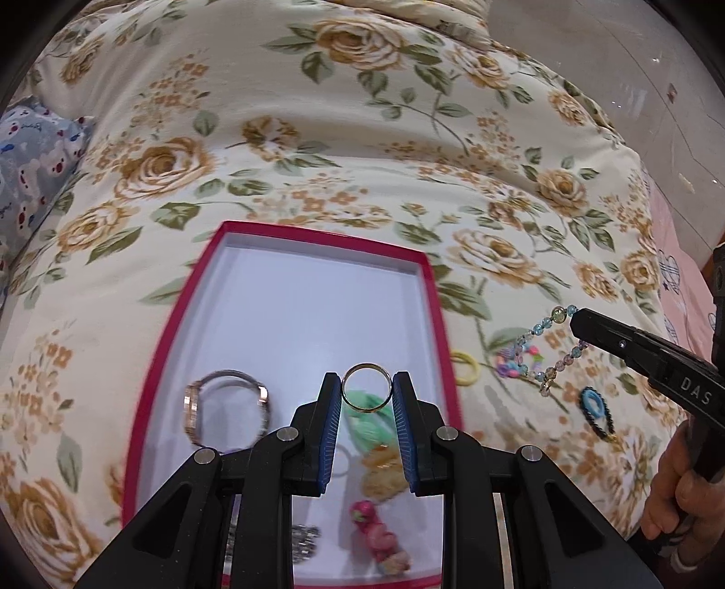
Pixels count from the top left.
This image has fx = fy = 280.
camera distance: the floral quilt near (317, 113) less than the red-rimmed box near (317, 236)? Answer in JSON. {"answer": false}
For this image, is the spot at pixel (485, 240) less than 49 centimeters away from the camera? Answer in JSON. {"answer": true}
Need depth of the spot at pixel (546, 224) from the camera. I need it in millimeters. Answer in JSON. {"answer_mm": 499}
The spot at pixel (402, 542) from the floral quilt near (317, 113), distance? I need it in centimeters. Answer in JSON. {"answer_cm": 54.9}
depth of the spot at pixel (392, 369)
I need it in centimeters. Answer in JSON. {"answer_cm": 21.9}
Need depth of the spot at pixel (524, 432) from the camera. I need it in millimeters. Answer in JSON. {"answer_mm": 200}
